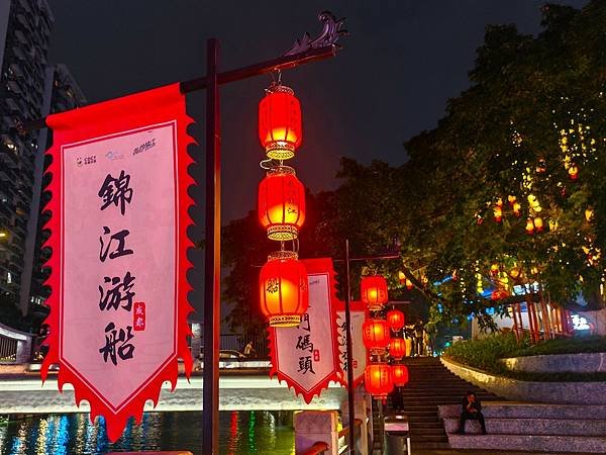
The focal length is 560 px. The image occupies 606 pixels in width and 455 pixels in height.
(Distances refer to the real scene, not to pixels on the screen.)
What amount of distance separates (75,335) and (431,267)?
1361 cm

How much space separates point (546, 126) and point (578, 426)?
8892mm

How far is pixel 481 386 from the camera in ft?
71.9

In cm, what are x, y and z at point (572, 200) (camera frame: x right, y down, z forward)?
(552, -55, 1152)

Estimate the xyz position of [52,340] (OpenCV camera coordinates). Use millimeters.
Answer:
(-1784, 800, 3994)

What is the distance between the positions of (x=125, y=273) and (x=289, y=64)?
7.04ft

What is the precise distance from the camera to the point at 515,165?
11.4m

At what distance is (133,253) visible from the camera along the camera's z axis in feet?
12.7

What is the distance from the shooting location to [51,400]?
76.2 ft

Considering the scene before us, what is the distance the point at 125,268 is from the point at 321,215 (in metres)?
25.8

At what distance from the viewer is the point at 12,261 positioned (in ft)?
224

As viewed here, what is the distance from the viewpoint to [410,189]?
16406 millimetres

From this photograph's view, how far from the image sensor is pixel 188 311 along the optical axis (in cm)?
374

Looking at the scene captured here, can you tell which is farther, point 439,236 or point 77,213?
point 439,236

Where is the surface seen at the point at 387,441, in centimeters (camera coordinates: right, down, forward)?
(156, 396, 1042)

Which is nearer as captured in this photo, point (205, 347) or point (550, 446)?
point (205, 347)

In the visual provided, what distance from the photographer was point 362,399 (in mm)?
14008

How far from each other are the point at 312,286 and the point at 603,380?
10894 mm

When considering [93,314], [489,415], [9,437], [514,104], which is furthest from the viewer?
[9,437]

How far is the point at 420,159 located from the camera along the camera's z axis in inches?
645

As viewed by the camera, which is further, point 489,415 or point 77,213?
point 489,415

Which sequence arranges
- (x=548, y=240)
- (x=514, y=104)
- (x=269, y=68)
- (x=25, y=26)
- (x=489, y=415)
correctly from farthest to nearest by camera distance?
1. (x=25, y=26)
2. (x=489, y=415)
3. (x=548, y=240)
4. (x=514, y=104)
5. (x=269, y=68)

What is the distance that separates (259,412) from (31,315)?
114 ft
